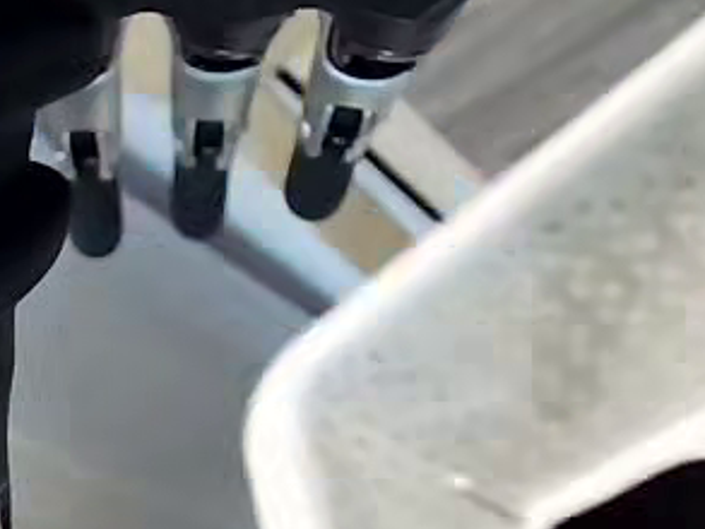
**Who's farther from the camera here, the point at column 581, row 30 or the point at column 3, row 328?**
My answer is the point at column 581, row 30.

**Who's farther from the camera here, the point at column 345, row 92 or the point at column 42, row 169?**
My answer is the point at column 345, row 92.

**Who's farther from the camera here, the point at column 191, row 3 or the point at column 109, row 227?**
My answer is the point at column 109, row 227.

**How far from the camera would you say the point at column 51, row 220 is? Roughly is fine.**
62mm, roughly.

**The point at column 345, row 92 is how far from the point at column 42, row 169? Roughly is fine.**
Straight line: 86mm.

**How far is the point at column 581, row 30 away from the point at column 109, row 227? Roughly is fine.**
Looks like 928mm.

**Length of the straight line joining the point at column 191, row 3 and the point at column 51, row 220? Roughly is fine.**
The distance is about 27mm.

